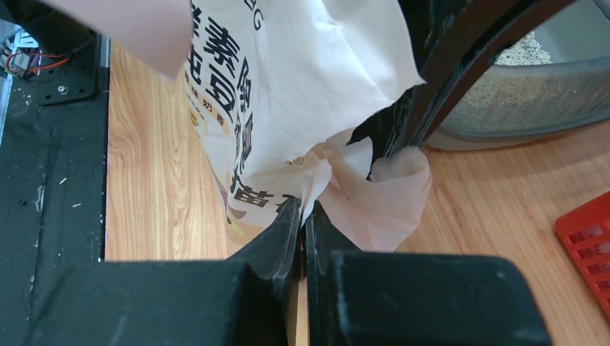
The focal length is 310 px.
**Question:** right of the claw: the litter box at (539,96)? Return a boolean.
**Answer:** true

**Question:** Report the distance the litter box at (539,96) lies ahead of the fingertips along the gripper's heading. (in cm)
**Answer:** about 13.2 cm

